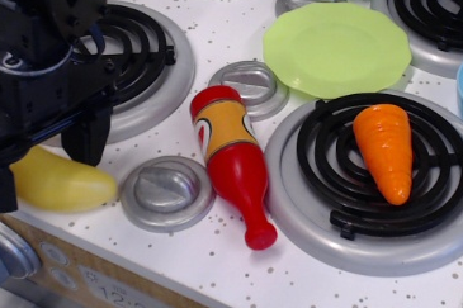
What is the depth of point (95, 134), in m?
0.426
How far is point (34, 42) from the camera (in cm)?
33.5
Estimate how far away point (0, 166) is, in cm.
38.3
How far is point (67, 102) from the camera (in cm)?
39.1
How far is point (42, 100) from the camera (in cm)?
37.5
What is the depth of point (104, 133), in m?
0.432
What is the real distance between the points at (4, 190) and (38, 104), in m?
0.057
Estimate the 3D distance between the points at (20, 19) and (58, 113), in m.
0.074
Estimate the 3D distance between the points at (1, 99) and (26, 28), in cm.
6.5
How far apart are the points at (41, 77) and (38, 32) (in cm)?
2.7
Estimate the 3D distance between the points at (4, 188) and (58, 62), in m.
0.087
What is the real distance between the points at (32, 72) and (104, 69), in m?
0.069
